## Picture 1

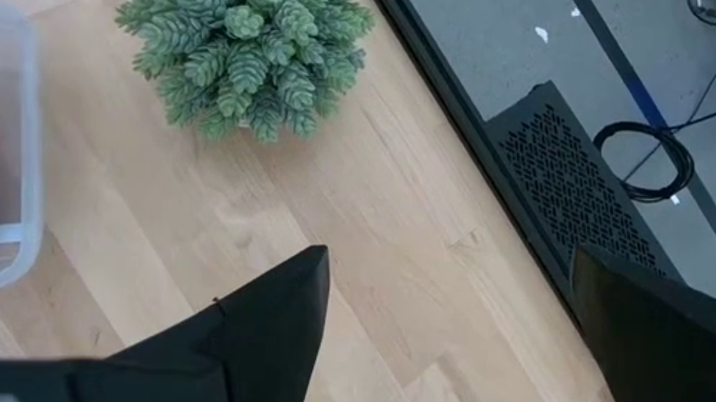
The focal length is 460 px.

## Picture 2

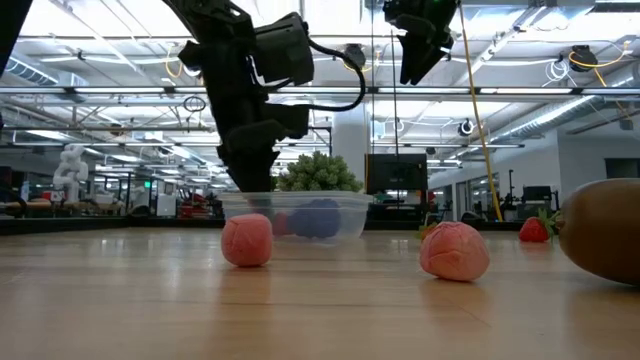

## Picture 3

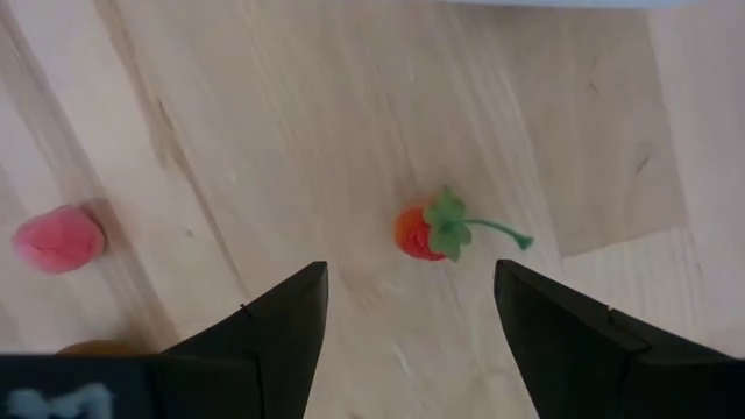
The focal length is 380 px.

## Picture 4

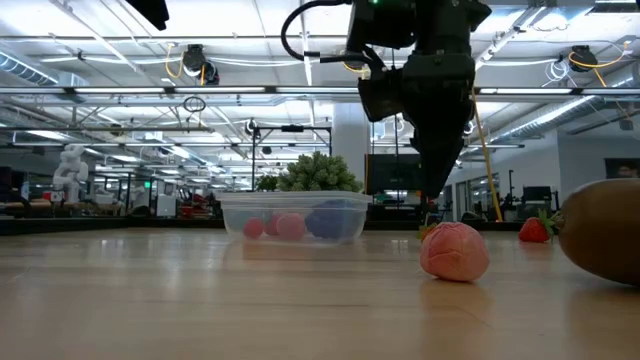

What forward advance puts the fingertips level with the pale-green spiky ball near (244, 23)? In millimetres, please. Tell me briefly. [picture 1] Estimated 156 mm.
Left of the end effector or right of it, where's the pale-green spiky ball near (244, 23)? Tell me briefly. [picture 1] The answer is left.
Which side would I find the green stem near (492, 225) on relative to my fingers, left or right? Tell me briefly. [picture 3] Right, no doubt.
